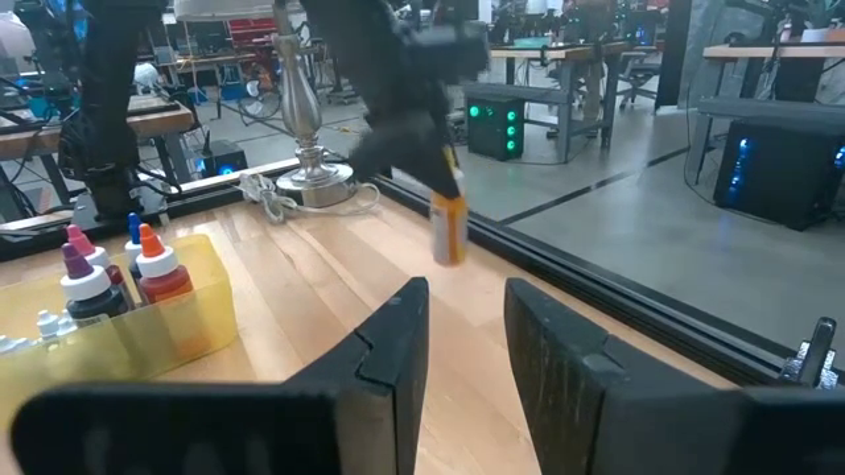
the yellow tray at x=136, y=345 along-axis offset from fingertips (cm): 18
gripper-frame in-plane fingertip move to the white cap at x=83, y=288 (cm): 26 left; 9 down
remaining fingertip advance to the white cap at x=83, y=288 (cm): 18
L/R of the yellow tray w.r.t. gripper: left
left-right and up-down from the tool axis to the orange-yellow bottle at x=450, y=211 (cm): 2 right; 6 down
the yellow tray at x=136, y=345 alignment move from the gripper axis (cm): 23 left; 14 down
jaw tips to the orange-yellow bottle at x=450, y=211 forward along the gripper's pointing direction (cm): 28
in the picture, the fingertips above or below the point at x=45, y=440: above
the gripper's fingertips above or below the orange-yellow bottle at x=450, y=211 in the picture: below
